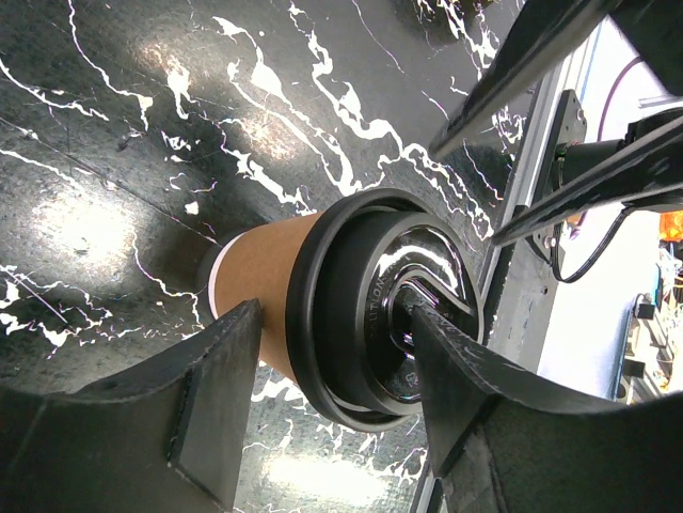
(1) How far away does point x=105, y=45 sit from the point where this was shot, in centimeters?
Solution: 16.8 centimeters.
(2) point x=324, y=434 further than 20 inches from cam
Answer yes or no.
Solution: No.
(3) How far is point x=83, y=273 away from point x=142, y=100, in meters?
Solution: 0.077 meters.
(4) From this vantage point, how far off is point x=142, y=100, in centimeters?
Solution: 17.8 centimeters.
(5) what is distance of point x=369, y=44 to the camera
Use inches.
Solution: 10.6 inches.
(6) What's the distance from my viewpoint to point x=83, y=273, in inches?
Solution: 6.6 inches.
